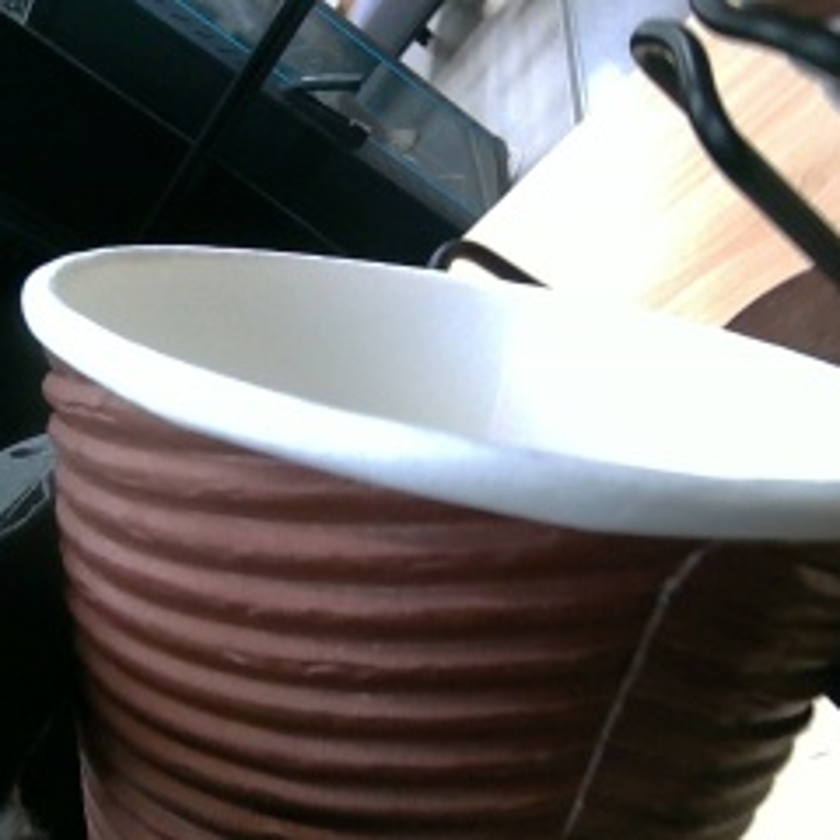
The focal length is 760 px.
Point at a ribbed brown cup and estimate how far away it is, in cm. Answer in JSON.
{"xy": [372, 656], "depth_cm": 5.5}
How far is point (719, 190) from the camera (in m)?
0.335
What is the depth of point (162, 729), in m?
0.063
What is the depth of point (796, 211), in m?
0.155
